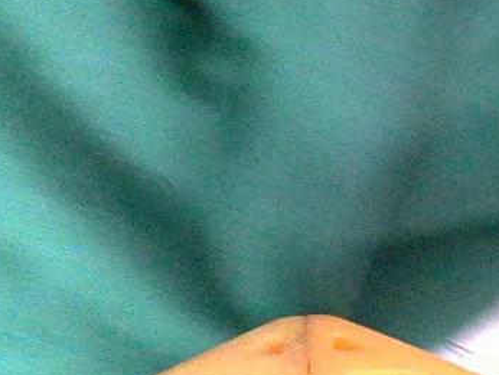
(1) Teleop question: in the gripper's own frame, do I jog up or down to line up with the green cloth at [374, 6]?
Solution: Move the gripper up.
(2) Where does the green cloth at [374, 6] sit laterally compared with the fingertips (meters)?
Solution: My estimate is 0.014 m right.
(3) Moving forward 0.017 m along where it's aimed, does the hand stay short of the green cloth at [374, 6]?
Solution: Yes
